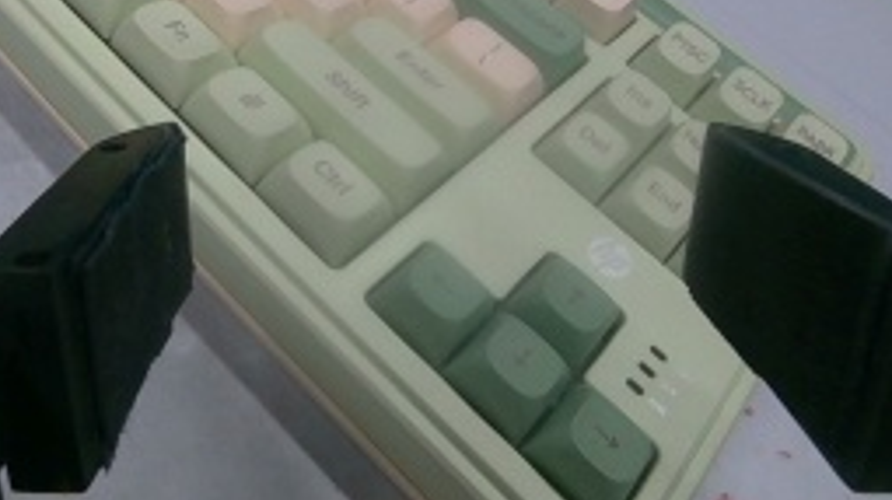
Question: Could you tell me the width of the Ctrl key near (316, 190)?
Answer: 2 cm

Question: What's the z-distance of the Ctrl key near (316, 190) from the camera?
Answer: 15 cm

